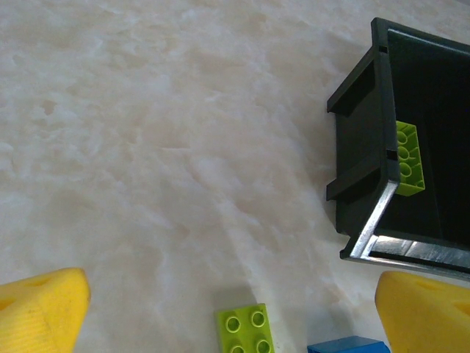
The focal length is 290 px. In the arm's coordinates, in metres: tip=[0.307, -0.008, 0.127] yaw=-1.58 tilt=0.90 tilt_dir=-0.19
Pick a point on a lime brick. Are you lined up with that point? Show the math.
Lime brick: at (244, 329)
Going straight down, the gripper lands at: (193, 297)
Gap right in the picture ≈ 0.030 m
Gap up in the picture ≈ -0.019 m
Picture right, in the arm's axes = (cos(yaw), sin(yaw)) = (cos(-1.58), sin(-1.58)) = (-0.009, -1.000)
Picture up, in the arm's axes = (-sin(yaw), cos(yaw)) = (1.000, -0.009)
Move = gap right × picture right + gap up × picture up = 0.030 × (-0.009, -1.000) + (-0.019) × (1.000, -0.009) = (-0.019, -0.030) m
New position = tip + move = (0.307, -0.008) + (-0.019, -0.030) = (0.288, -0.038) m
Distance to move = √((-0.019)² + (-0.030)²) = 0.036 m
Lined up (within 0.02 m)? 0.036 ≥ 0.02, so no
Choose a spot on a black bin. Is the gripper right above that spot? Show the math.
Black bin: at (360, 140)
Going straight down, the gripper lands at: (193, 297)
Gap right in the picture ≈ 0.116 m
Gap up in the picture ≈ 0.113 m
Picture right, in the arm's axes = (cos(yaw), sin(yaw)) = (cos(-1.58), sin(-1.58)) = (-0.009, -1.000)
Picture up, in the arm's axes = (-sin(yaw), cos(yaw)) = (1.000, -0.009)
Move = gap right × picture right + gap up × picture up = 0.116 × (-0.009, -1.000) + 0.113 × (1.000, -0.009) = (0.112, -0.117) m
New position = tip + move = (0.307, -0.008) + (0.112, -0.117) = (0.419, -0.125) m
Distance to move = √(0.112² + (-0.117)²) = 0.162 m
Lined up (within 0.02 m)? 0.162 ≥ 0.02, so no
